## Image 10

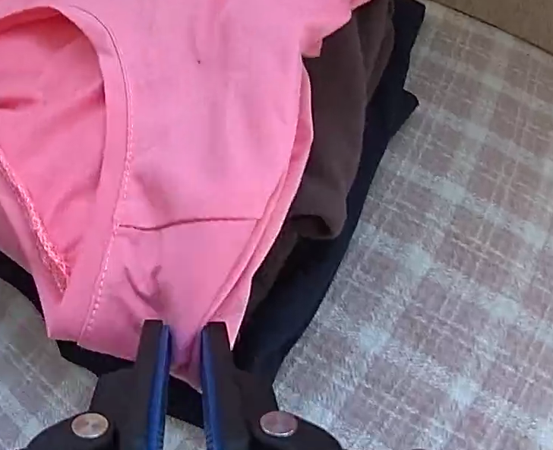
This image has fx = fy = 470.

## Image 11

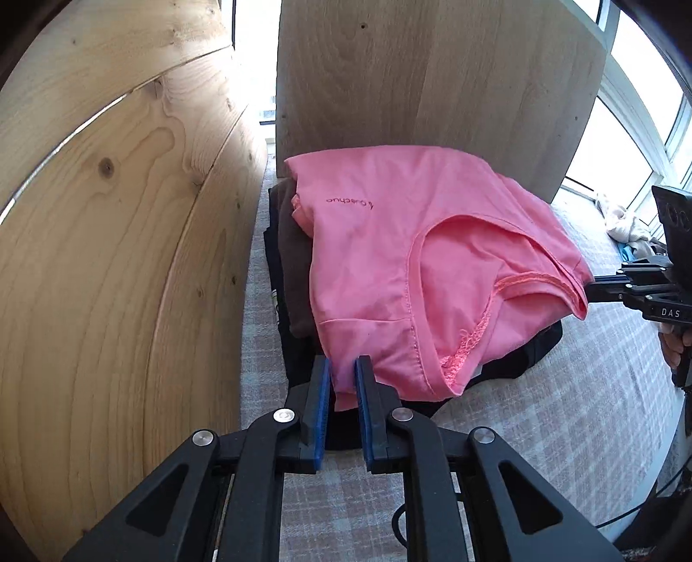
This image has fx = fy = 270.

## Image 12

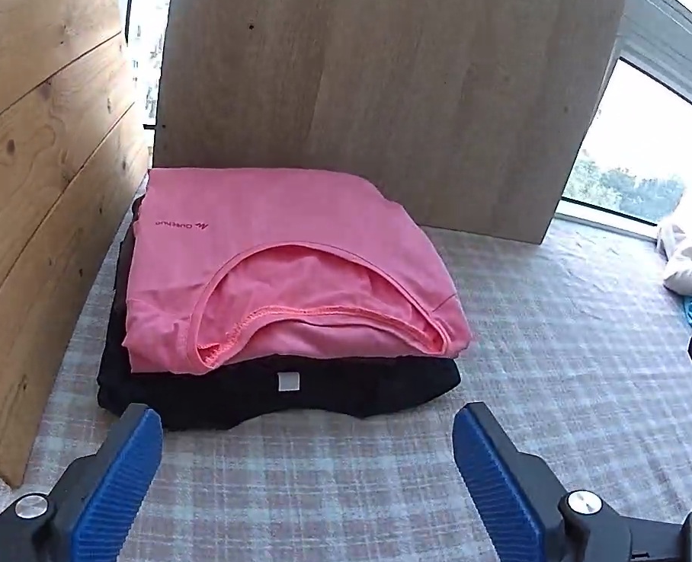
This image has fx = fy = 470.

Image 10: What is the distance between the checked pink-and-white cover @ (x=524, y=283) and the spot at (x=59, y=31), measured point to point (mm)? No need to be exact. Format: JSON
{"answer_mm": 225}
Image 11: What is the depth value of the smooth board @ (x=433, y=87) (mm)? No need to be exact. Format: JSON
{"answer_mm": 239}
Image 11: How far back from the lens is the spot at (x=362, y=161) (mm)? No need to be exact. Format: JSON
{"answer_mm": 184}
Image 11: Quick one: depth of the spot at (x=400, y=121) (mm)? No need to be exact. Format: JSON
{"answer_mm": 279}
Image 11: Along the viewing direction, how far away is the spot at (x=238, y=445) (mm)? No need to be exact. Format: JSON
{"answer_mm": 63}
